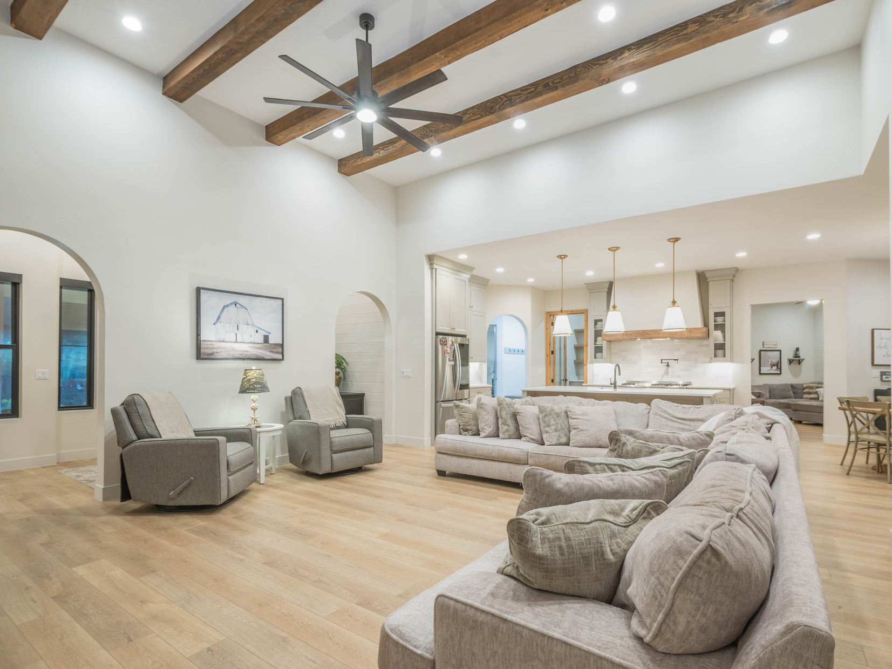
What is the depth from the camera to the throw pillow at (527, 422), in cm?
481.6
